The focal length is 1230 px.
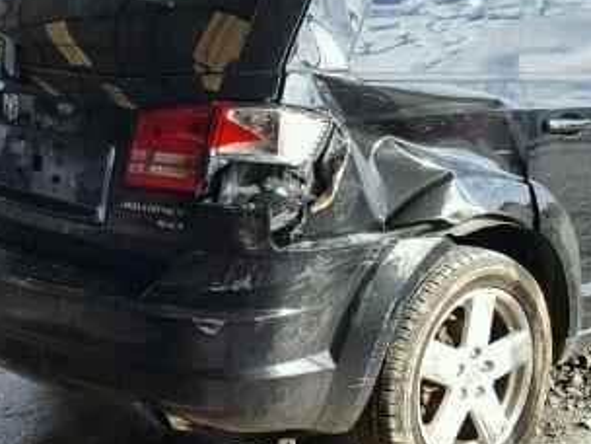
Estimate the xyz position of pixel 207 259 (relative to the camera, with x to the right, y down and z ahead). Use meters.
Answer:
(-0.23, 0.10, 3.21)

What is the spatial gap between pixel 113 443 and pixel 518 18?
76.9 inches

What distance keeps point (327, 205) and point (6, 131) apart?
104 cm

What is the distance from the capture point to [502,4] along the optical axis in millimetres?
3879

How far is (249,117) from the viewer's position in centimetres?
317

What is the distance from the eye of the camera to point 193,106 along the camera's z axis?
320 centimetres

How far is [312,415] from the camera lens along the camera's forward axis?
3.38m

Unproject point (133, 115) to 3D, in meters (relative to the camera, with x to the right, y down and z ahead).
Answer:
(-0.43, -0.28, 3.29)

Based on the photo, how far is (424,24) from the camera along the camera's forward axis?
3648mm

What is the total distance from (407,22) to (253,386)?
3.80 ft

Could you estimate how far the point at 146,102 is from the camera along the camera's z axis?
3.27m

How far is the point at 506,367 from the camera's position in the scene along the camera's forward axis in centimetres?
391

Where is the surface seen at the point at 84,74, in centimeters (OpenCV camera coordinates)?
(-58, -41, 343)

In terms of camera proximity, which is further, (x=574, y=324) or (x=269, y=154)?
(x=574, y=324)

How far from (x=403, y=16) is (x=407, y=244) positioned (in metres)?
0.67

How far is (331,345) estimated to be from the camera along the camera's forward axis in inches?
133

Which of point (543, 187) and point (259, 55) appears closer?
point (259, 55)

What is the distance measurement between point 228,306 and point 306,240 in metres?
0.27

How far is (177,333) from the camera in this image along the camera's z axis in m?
3.21

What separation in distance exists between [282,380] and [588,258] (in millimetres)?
1375
